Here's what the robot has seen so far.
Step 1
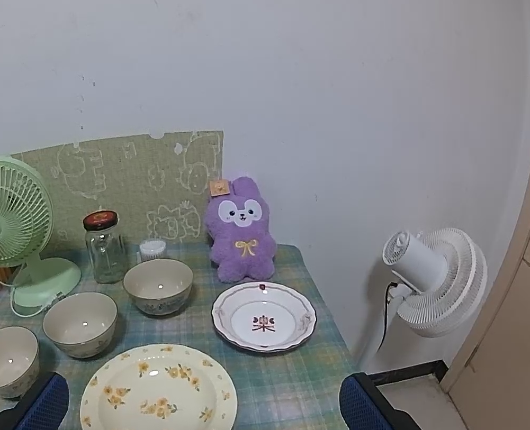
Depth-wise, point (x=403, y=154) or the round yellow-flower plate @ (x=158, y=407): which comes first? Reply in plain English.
Comparing point (x=403, y=154) with the round yellow-flower plate @ (x=158, y=407), the nearer to the camera is the round yellow-flower plate @ (x=158, y=407).
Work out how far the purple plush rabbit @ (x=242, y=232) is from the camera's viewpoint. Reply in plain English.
In camera coordinates, the purple plush rabbit @ (x=242, y=232) has a depth of 649 millimeters.
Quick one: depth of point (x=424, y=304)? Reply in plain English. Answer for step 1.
The depth of point (x=424, y=304) is 719 millimeters.
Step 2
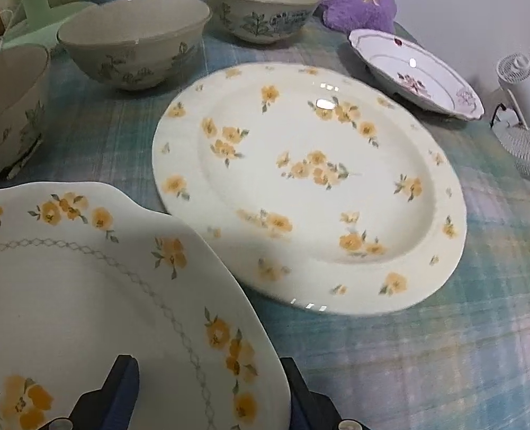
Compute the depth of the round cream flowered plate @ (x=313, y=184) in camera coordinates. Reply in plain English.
The camera depth at the round cream flowered plate @ (x=313, y=184) is 214 millimeters.
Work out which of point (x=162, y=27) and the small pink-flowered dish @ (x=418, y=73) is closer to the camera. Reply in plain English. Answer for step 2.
Of the two, point (x=162, y=27) and the small pink-flowered dish @ (x=418, y=73), the one nearest the camera is point (x=162, y=27).
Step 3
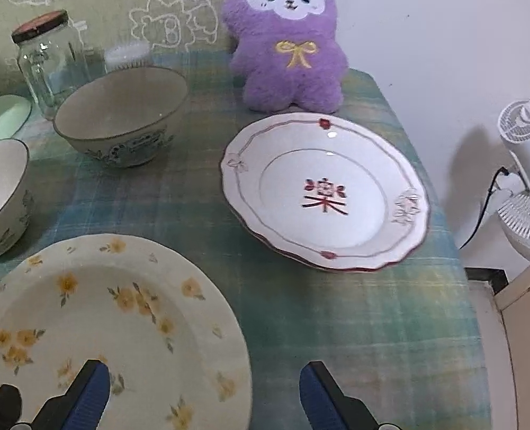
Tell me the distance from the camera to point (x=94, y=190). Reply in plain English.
Looking through the camera, point (x=94, y=190) is about 278 millimeters away.
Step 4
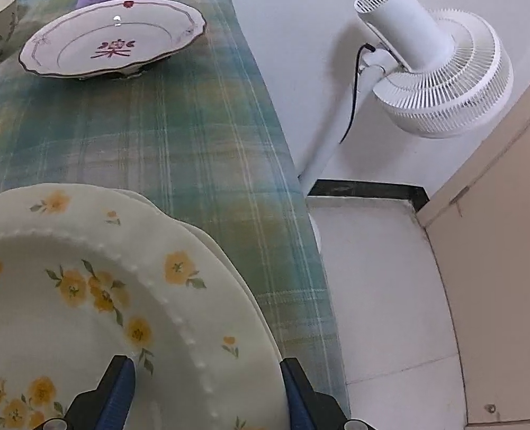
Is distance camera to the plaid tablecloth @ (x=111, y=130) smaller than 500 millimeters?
yep
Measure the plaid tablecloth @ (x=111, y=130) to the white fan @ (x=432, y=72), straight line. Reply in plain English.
The 3D distance between the plaid tablecloth @ (x=111, y=130) and the white fan @ (x=432, y=72) comes to 484 millimeters.
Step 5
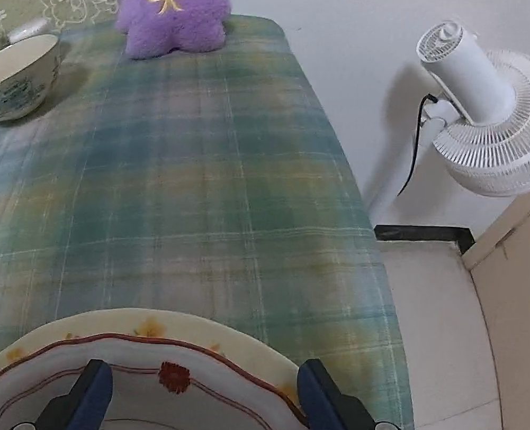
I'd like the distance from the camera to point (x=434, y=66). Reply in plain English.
Seen from the camera, point (x=434, y=66) lies at a depth of 386 millimeters.
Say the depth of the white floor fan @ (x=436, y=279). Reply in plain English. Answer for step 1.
The estimated depth of the white floor fan @ (x=436, y=279) from the camera is 707 millimeters.
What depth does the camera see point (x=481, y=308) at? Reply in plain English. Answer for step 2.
In camera coordinates, point (x=481, y=308) has a depth of 192 millimeters.
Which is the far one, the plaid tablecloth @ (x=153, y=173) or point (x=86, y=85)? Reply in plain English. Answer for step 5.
Measured from the camera, the farther of the plaid tablecloth @ (x=153, y=173) and point (x=86, y=85) is point (x=86, y=85).
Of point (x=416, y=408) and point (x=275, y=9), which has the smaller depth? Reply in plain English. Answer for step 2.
In the depth comparison of point (x=416, y=408) and point (x=275, y=9), the closer one is point (x=416, y=408).
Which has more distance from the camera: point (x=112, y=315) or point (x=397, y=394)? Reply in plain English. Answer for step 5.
Depth comparison of point (x=397, y=394) and point (x=112, y=315): the farther is point (x=397, y=394).
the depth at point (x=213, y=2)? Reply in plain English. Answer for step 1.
Point (x=213, y=2) is at a depth of 565 millimeters.
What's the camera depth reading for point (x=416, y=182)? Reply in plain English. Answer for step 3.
Point (x=416, y=182) has a depth from the camera of 271 millimeters.
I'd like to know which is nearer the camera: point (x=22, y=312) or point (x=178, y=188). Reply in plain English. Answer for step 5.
Out of point (x=22, y=312) and point (x=178, y=188), closest to the camera is point (x=22, y=312).
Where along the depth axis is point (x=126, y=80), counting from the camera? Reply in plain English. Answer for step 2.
Relative to the camera, point (x=126, y=80) sits at a depth of 224 millimeters.
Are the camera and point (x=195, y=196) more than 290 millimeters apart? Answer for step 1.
yep
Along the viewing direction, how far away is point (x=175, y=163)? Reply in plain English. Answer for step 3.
Looking through the camera, point (x=175, y=163) is about 303 millimeters away.
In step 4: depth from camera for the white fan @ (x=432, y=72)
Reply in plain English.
The estimated depth of the white fan @ (x=432, y=72) from the camera is 447 millimeters.
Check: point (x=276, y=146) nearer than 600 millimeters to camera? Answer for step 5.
yep
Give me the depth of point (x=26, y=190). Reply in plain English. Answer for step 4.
Relative to the camera, point (x=26, y=190) sits at a depth of 116 millimeters.
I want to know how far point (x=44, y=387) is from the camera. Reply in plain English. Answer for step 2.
Along the camera's viewing axis, point (x=44, y=387) is 98 millimeters out.
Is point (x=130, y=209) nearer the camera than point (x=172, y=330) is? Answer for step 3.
nope
